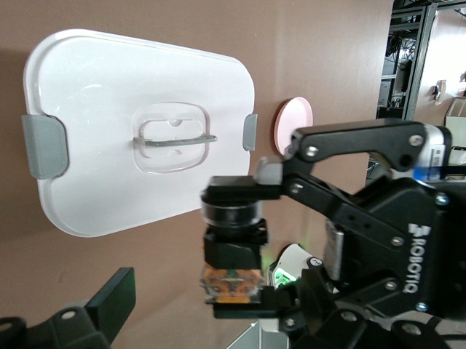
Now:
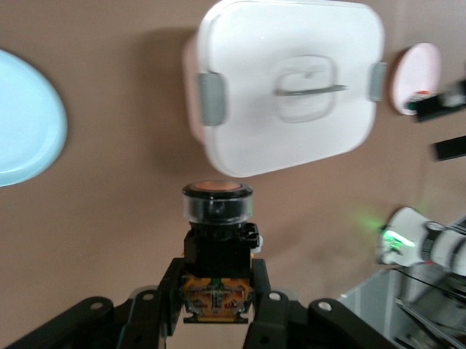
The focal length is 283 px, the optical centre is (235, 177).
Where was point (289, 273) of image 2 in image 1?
[175, 327]
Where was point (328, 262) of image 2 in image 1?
hidden
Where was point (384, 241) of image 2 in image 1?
[275, 278]
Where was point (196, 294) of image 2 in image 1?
moved
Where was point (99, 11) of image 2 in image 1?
out of view
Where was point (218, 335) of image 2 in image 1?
out of view
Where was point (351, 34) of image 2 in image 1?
[222, 85]
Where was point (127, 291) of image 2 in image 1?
out of view
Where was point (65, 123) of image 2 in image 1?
out of view
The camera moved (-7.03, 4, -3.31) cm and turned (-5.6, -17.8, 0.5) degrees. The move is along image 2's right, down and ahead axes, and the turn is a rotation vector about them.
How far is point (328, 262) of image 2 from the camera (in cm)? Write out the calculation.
Same point in image 1: hidden, so can't triangulate
Depth by eye ≈ 86.0 cm
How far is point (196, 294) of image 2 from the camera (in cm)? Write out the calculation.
Same point in image 1: it moved, so can't triangulate
Depth by eye ≈ 13.7 cm
